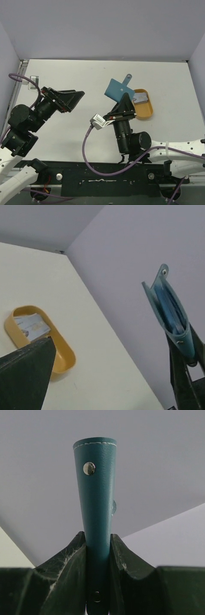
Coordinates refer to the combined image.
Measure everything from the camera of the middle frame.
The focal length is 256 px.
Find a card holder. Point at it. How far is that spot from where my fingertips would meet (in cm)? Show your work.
Where the fingertips would meet: at (129, 342), depth ≈ 14.9 cm
Card holder: at (171, 311), depth ≈ 24.4 cm
Ahead = object depth − fingertip depth = 24.4 − 14.9 = 9.5 cm
Right of the fingertips ≈ 3.7 cm
Down from the fingertips ≈ -1.9 cm
Total distance = √(ahead² + right² + down²) = √(9.5² + 3.7² + (-1.9)²) = 10.4 cm
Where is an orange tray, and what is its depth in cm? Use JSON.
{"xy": [62, 359], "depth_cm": 64.3}
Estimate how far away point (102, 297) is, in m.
0.977
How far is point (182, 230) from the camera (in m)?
0.828
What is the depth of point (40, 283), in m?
0.776
